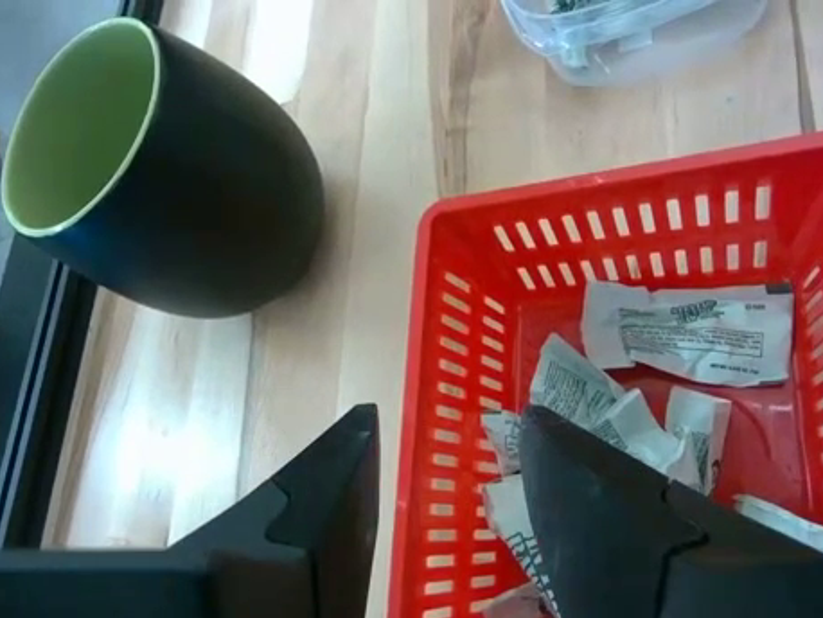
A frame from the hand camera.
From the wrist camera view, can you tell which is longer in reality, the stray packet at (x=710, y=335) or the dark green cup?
the dark green cup
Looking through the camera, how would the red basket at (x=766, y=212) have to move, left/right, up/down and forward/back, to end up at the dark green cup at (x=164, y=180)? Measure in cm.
left 17.5 centimeters; up 1.7 centimeters; forward 3.3 centimeters
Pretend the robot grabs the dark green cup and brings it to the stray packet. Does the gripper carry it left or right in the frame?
right
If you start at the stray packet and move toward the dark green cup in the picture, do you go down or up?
up
